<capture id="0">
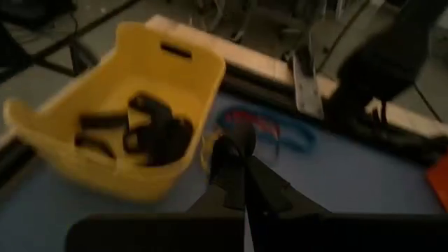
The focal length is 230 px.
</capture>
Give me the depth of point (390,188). Approx. 0.333m.
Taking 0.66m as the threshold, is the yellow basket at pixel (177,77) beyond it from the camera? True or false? False.
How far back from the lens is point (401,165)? Approx. 0.378m.
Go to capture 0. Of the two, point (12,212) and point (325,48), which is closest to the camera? Point (12,212).
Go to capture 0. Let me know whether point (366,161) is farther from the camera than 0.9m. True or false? False.
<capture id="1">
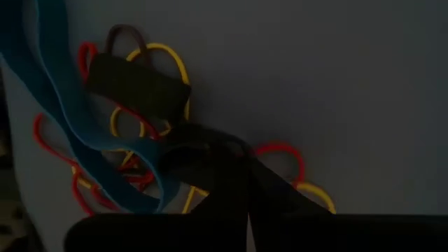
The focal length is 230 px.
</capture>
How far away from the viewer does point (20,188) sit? Approx. 0.163m.
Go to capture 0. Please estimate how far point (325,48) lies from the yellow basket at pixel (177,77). Approx. 2.927m.
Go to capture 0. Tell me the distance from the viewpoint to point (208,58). Approx. 0.300m.
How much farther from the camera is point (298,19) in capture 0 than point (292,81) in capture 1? 2.342m.
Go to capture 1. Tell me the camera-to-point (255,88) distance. Approx. 0.113m.
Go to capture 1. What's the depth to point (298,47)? Approx. 0.105m.
